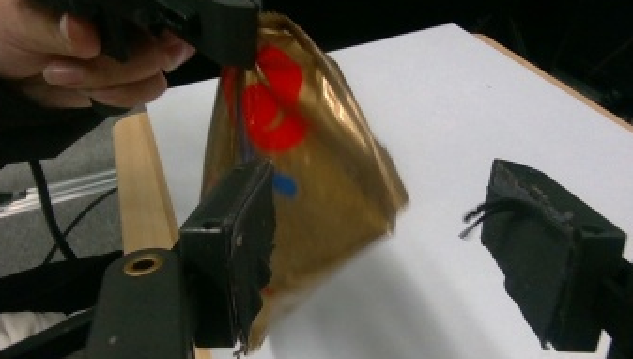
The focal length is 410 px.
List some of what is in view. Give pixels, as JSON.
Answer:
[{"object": "packet", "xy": [312, 166]}]

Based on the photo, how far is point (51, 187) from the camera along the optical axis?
4.346 ft

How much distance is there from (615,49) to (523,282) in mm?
1590

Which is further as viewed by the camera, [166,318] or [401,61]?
[401,61]

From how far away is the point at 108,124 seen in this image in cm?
155.6

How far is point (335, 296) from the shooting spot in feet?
1.060

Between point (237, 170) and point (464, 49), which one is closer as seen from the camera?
point (237, 170)

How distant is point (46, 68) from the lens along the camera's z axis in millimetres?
196

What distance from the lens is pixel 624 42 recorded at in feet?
4.127

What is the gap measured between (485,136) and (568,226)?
1.359ft

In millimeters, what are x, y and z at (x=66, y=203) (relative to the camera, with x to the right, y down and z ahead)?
(-764, 75, 1288)

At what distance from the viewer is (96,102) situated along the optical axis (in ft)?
0.741

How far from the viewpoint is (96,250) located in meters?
1.164

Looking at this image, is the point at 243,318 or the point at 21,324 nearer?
the point at 243,318

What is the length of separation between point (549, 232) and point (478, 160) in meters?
0.372

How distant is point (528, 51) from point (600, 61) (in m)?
0.235

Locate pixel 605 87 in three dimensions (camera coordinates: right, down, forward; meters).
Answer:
(1.048, -0.333, 1.404)

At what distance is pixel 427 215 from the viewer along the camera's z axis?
37.5 centimetres
